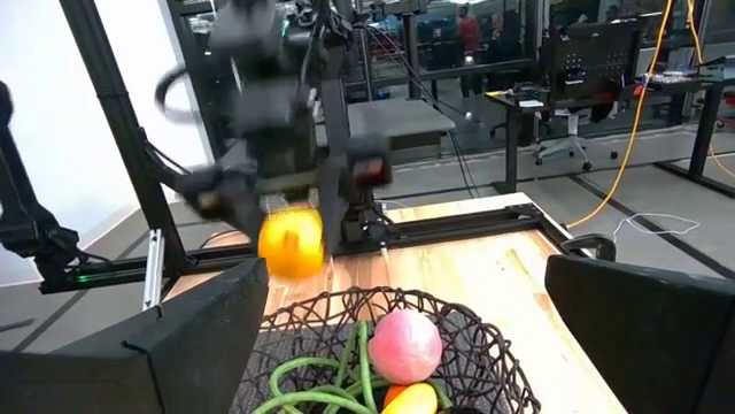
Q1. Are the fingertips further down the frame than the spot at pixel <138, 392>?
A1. No.

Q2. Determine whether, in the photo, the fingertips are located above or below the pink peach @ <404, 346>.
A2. Above.

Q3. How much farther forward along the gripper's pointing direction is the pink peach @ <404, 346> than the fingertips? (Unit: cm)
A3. Around 19.7 cm.

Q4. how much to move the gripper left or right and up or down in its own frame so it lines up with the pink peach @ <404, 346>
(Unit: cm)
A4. Right: 1.8 cm, down: 20.1 cm.

